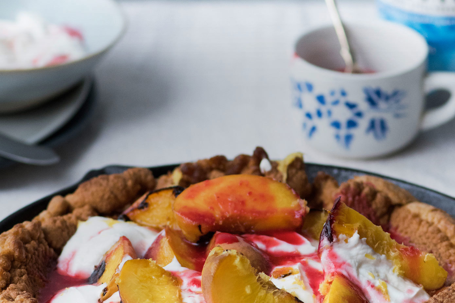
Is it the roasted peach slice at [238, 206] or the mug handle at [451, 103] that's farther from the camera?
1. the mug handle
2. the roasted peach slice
1

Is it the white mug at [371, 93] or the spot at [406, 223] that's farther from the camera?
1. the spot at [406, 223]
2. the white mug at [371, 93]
2

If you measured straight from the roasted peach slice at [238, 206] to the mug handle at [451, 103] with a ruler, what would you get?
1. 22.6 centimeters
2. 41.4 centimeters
1

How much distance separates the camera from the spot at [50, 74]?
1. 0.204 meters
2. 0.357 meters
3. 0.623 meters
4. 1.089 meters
3

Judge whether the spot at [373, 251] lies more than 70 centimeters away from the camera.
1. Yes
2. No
2

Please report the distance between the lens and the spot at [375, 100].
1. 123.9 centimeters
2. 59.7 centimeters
2

